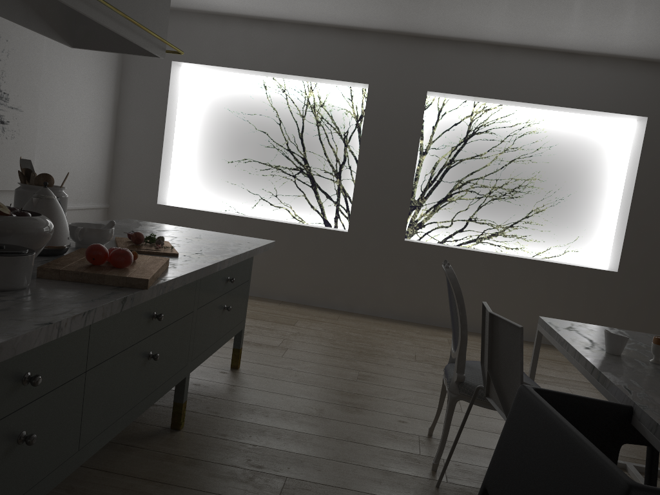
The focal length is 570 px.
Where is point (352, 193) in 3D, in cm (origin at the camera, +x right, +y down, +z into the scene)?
(21, -51, 531)

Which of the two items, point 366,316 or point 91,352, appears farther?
point 366,316

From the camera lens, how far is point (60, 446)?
4.71 feet

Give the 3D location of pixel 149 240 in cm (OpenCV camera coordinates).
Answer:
(-75, -3, 237)

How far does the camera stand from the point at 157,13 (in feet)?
7.17

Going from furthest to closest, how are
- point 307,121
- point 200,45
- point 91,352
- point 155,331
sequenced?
point 307,121
point 200,45
point 155,331
point 91,352

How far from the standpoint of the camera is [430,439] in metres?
2.59

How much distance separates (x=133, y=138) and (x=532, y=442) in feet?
14.9

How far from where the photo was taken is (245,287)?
3.04 metres

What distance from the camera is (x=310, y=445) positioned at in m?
2.36

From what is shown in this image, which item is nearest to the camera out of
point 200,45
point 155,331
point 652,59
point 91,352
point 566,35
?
point 91,352

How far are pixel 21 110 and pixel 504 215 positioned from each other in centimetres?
392

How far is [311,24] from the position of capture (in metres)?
4.79

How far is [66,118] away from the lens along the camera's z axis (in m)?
4.37

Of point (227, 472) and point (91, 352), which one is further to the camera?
point (227, 472)

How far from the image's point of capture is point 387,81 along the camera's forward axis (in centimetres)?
478

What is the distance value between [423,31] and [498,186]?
1.52 metres

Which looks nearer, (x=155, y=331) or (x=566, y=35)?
(x=155, y=331)

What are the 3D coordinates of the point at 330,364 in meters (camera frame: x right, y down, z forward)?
(0.01, 0.71, 3.47)

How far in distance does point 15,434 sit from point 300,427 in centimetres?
145

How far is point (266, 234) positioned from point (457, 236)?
5.69ft

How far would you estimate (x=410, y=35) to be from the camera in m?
4.70

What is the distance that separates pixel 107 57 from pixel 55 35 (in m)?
2.82
